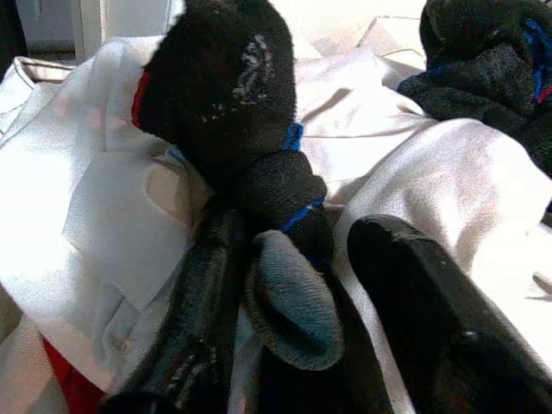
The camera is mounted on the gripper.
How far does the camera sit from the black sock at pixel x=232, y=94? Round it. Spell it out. nine centimetres
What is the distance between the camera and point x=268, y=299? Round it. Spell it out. eight centimetres
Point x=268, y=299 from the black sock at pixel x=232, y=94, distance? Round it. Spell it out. five centimetres
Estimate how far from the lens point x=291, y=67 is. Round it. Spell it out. ten centimetres
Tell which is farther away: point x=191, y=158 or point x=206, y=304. point x=191, y=158
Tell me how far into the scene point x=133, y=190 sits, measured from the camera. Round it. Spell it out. ten centimetres
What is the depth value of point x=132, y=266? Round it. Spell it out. ten centimetres
